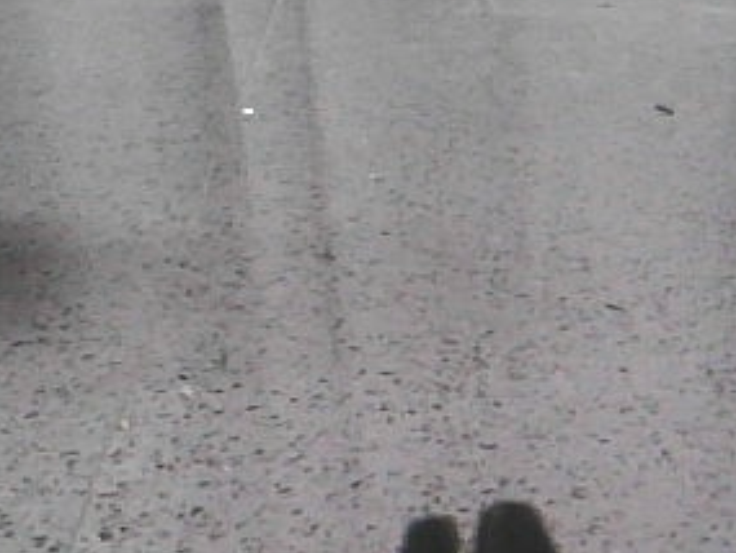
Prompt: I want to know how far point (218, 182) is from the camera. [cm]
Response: 42.3 cm.

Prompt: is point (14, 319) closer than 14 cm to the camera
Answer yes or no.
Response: No.

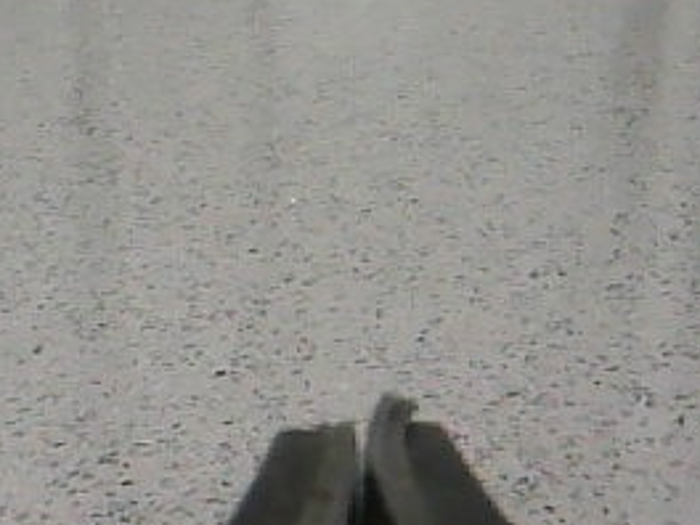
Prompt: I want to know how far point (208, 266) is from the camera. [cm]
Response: 35.6 cm.

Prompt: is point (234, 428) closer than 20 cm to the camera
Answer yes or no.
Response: No.

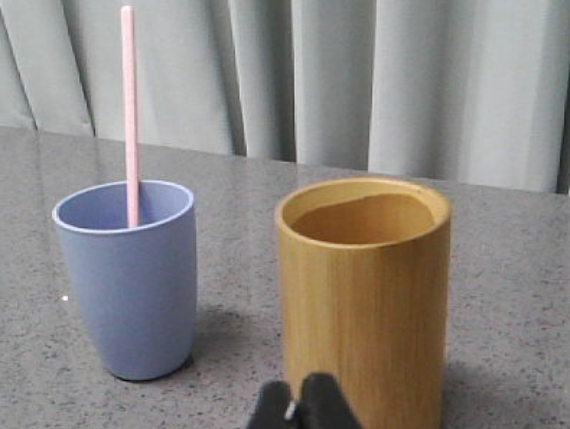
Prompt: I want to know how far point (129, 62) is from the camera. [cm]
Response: 43.7 cm.

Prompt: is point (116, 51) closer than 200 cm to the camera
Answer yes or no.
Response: Yes.

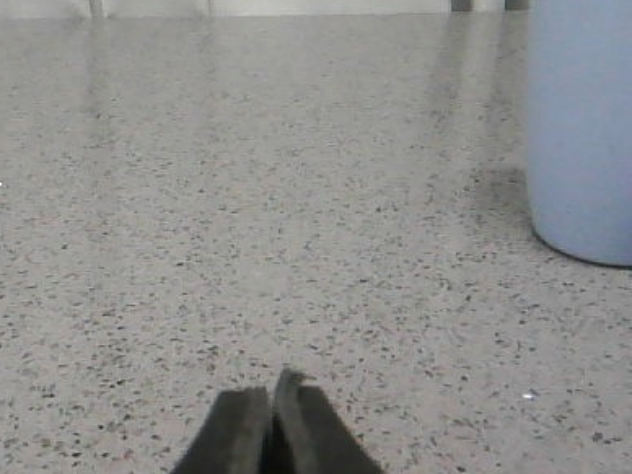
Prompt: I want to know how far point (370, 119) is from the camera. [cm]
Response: 43.4 cm.

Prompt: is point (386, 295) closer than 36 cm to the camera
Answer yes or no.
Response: Yes.

